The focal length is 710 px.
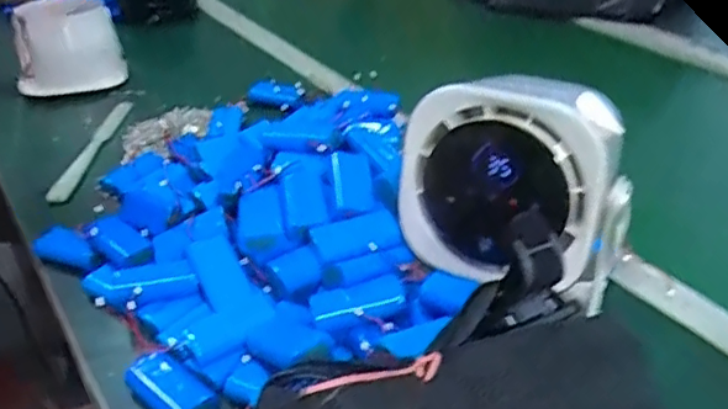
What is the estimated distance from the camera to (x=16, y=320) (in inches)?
39.64

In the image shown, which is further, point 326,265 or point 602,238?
point 326,265

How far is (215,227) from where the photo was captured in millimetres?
603

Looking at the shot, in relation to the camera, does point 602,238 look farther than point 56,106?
No

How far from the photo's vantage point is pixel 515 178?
0.48m

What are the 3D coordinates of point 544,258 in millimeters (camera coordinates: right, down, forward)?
(109, 32, 430)

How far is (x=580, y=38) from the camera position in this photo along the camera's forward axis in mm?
1033

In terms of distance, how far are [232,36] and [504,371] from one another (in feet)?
3.00

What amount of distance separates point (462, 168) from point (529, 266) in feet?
0.35

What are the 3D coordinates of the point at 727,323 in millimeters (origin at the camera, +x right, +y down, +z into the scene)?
(279, 92, 549)

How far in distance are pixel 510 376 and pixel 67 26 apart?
29.93 inches

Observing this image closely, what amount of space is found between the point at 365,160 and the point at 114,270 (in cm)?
23.5

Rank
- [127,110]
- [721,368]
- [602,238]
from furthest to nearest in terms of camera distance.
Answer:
[127,110] > [721,368] > [602,238]

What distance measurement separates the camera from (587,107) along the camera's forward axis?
0.46 m

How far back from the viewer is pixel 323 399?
1.225ft

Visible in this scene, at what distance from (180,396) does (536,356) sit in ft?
0.82

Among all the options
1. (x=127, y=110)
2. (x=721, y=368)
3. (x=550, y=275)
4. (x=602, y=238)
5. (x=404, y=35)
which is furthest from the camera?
(x=404, y=35)

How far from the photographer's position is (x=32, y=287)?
38.66 inches

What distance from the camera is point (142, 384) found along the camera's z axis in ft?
1.67

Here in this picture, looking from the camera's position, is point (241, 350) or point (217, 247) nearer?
point (241, 350)

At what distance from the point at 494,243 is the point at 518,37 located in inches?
34.20

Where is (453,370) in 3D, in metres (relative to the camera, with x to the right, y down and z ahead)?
(0.050, 0.093, 0.399)

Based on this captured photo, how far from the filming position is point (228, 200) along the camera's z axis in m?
0.63
